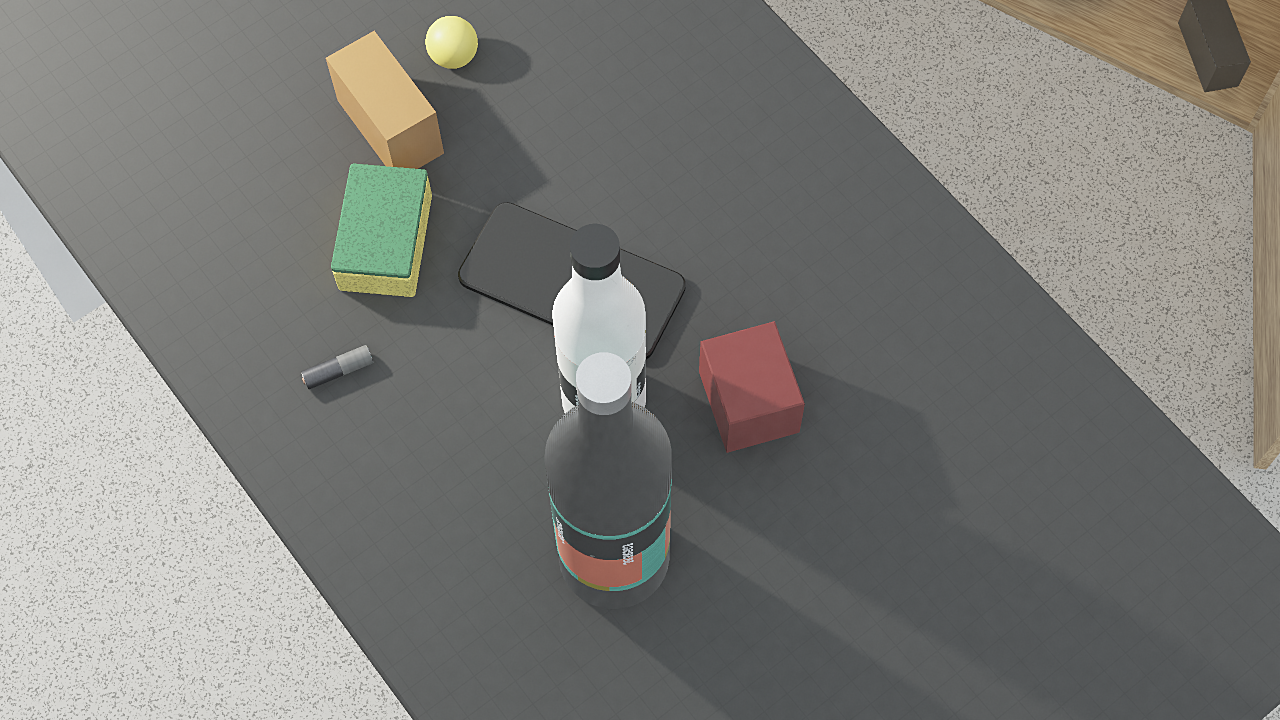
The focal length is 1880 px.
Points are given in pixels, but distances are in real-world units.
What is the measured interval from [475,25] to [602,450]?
1.711 feet

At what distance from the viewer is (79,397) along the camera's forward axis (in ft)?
7.041

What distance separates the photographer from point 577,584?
1.254 m

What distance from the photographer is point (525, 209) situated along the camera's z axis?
1395 mm

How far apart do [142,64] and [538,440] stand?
1.461 ft

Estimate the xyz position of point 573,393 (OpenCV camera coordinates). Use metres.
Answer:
(-0.045, 0.023, 1.275)

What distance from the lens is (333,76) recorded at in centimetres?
140.5

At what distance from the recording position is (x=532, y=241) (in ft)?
4.540

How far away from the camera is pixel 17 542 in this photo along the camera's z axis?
207.4 centimetres

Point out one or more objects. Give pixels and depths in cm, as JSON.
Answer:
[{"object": "block", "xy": [751, 386], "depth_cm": 128.5}, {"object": "bottle", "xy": [598, 313], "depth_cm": 117.5}]

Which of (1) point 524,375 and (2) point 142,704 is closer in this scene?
(1) point 524,375

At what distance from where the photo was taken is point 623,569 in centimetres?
120.0

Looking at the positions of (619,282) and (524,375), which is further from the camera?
(524,375)

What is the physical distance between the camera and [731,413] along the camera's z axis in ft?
4.189

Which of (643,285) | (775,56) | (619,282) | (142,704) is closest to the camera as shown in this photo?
(619,282)

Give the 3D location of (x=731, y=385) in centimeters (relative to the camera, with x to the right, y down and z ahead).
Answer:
(6.3, 1.7, 128.5)

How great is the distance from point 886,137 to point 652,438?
1.420 ft

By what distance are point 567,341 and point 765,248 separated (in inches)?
9.54
